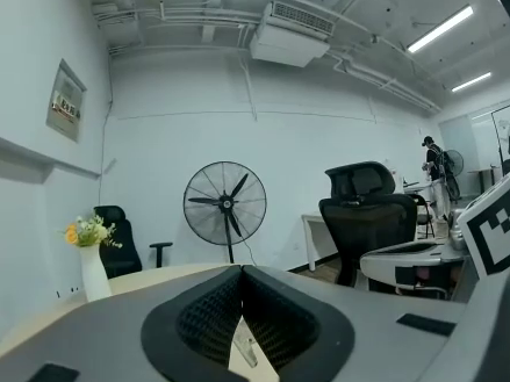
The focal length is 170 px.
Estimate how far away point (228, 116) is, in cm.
220.7
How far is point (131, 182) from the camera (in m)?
1.791
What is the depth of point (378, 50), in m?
2.519
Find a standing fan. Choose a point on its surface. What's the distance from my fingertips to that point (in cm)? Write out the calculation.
Where the fingertips would meet: pixel (249, 259), depth ≈ 11.0 cm
Standing fan: pixel (225, 203), depth ≈ 163.6 cm
Forward = object depth - fingertip depth = 163.6 - 11.0 = 152.6 cm
Right of the fingertips ≈ -12.1 cm
Down from the fingertips ≈ 18.3 cm
Total distance = √(forward² + right² + down²) = √(152.6² + (-12.1)² + 18.3²) = 154.2 cm
